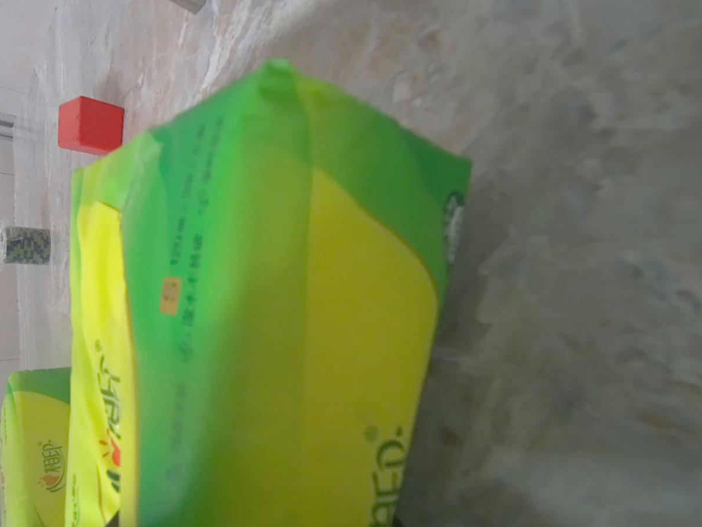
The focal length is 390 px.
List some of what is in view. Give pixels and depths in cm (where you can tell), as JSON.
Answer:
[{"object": "green tissue box", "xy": [284, 319]}, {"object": "small red block", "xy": [90, 125], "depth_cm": 23.9}]

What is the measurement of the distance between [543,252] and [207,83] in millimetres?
162

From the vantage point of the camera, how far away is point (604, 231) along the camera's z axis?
0.093m

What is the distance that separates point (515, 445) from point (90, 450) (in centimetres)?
11.3

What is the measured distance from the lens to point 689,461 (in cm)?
8.4

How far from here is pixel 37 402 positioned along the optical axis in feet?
0.738

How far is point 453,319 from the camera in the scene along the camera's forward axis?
0.110 metres

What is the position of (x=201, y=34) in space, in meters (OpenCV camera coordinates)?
(-0.074, -0.105, 0.191)

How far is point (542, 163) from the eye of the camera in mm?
100

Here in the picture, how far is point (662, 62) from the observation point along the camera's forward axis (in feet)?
0.295

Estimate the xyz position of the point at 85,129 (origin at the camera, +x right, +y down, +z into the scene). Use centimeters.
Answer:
(-17.8, -8.6, 23.8)

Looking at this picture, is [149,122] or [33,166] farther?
[33,166]

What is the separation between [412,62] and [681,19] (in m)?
0.052

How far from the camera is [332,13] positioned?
13.9 centimetres

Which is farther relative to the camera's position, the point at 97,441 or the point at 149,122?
the point at 149,122

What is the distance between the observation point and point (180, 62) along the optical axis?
0.671 ft

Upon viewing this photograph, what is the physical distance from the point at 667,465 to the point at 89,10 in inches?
16.89

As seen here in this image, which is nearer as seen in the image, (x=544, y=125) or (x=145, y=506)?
(x=145, y=506)
